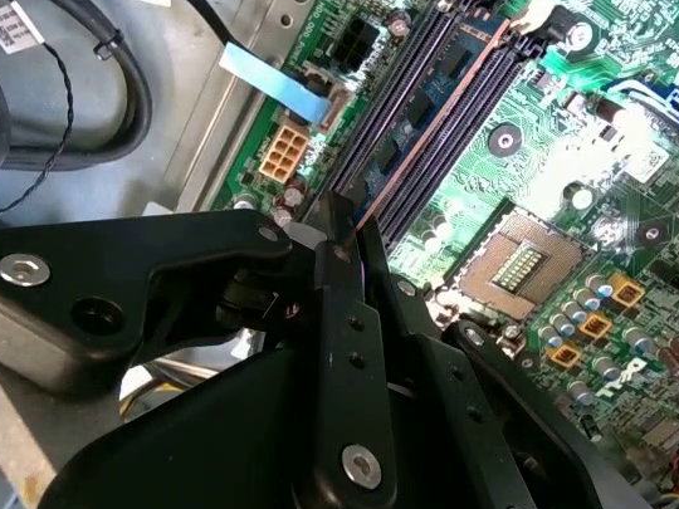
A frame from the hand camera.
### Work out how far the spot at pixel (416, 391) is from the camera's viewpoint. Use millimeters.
92

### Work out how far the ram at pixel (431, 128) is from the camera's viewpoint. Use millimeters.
163

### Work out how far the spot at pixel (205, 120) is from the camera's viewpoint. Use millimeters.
182

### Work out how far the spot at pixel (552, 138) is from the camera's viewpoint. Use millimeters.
178

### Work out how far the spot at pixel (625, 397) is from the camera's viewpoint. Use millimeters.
244

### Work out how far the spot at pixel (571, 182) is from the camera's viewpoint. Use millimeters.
187

